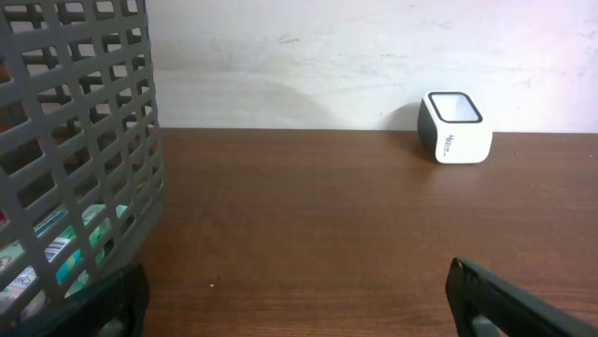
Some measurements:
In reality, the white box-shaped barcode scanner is 4.8in wide.
